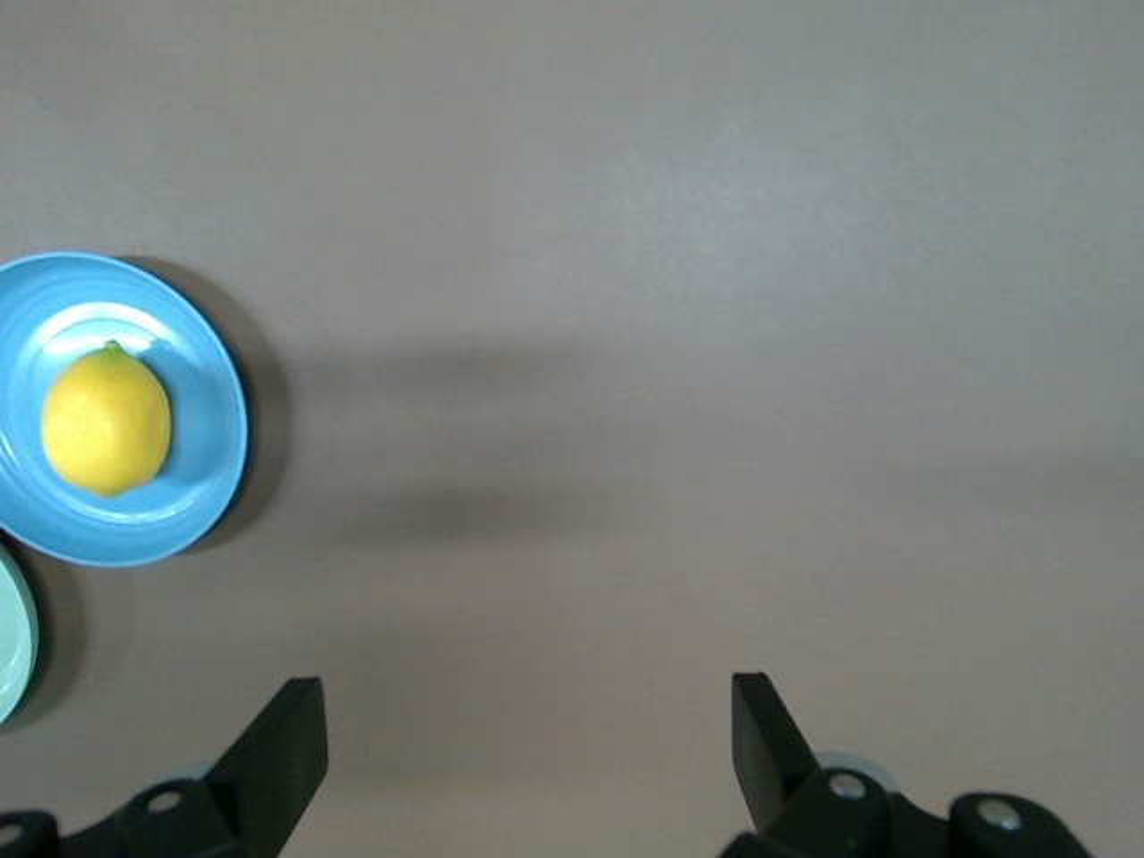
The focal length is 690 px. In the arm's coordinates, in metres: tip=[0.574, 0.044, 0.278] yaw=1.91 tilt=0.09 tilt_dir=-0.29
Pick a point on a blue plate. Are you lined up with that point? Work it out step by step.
Blue plate: at (65, 302)
Spot straight below the gripper: (579, 440)
Error right in the picture ≈ -0.319 m
Error up in the picture ≈ 0.089 m
Picture right, in the arm's axes = (cos(yaw), sin(yaw)) = (cos(1.91), sin(1.91)) = (-0.333, 0.943)
Picture up, in the arm's axes = (-sin(yaw), cos(yaw)) = (-0.943, -0.333)
Move = error right × picture right + error up × picture up = -0.319 × (-0.333, 0.943) + 0.089 × (-0.943, -0.333) = (0.022, -0.330) m
Goal = tip + move = (0.574, 0.044) + (0.022, -0.330) = (0.596, -0.286) m
Length of the move = √(0.022² + (-0.330)²) = 0.331 m
Lined up (within 0.02 m)? 0.331 ≥ 0.02, so no
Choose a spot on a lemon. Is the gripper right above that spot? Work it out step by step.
Lemon: at (104, 424)
Spot straight below the gripper: (579, 440)
Error right in the picture ≈ -0.267 m
Error up in the picture ≈ 0.021 m
Picture right, in the arm's axes = (cos(yaw), sin(yaw)) = (cos(1.91), sin(1.91)) = (-0.333, 0.943)
Picture up, in the arm's axes = (-sin(yaw), cos(yaw)) = (-0.943, -0.333)
Move = error right × picture right + error up × picture up = -0.267 × (-0.333, 0.943) + 0.021 × (-0.943, -0.333) = (0.069, -0.259) m
Goal = tip + move = (0.574, 0.044) + (0.069, -0.259) = (0.643, -0.215) m
Length of the move = √(0.069² + (-0.259)²) = 0.268 m
Lined up (within 0.02 m)? 0.268 ≥ 0.02, so no
